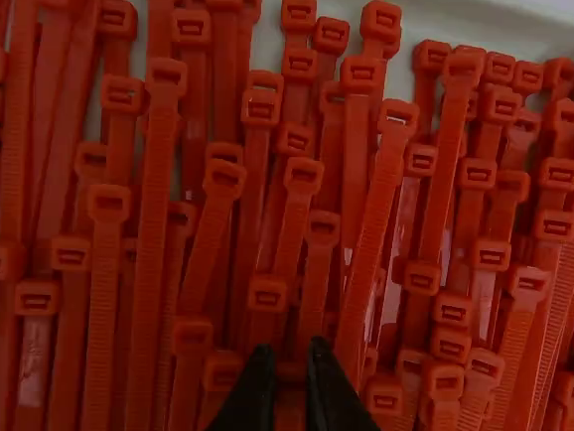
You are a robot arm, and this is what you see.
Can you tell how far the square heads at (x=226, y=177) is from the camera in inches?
4 inches.
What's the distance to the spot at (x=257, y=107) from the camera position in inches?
4 inches.
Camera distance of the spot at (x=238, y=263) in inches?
4 inches.
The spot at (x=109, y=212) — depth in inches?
3 inches.
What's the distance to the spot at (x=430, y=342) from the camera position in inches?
4 inches.
